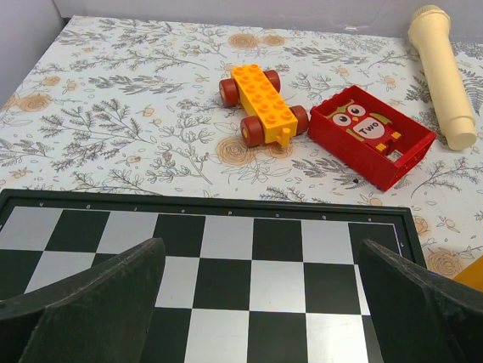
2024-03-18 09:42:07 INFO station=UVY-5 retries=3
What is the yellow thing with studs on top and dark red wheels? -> It is a toy vehicle base made of building-block pieces.
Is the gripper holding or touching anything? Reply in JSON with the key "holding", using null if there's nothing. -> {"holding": null}
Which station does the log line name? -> UVY-5
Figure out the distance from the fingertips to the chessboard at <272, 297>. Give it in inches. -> about 3.0 inches
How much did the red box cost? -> Can't tell from the photo.
